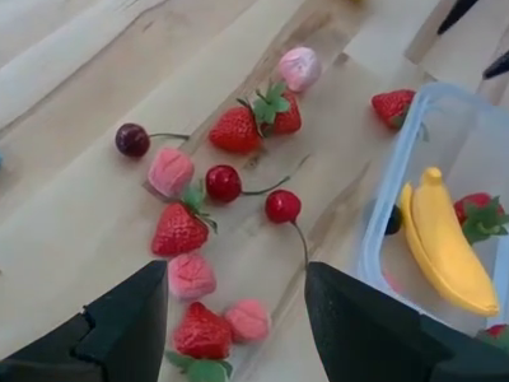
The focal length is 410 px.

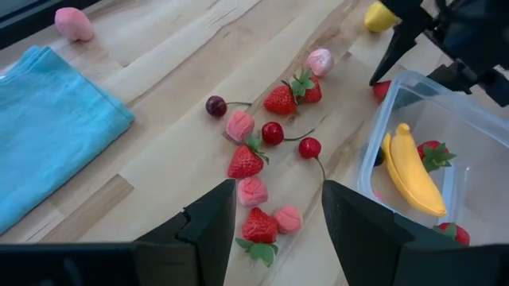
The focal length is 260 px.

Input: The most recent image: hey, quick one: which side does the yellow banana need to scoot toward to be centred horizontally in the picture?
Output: left
